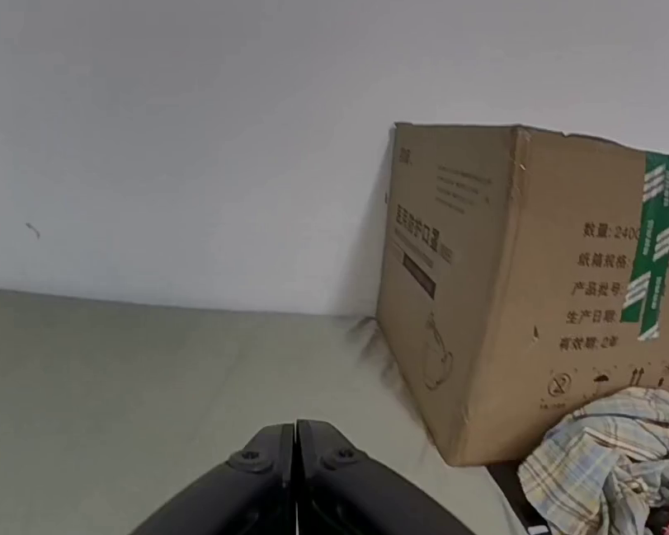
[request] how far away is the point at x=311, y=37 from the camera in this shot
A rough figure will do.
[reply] ~101 cm
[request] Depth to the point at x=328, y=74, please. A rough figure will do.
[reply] ~105 cm
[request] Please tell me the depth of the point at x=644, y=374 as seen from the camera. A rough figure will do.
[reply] ~66 cm
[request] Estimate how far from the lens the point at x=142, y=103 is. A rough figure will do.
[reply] ~101 cm
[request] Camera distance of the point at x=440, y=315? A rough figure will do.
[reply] ~77 cm
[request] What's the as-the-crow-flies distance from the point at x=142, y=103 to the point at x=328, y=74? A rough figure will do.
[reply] ~45 cm
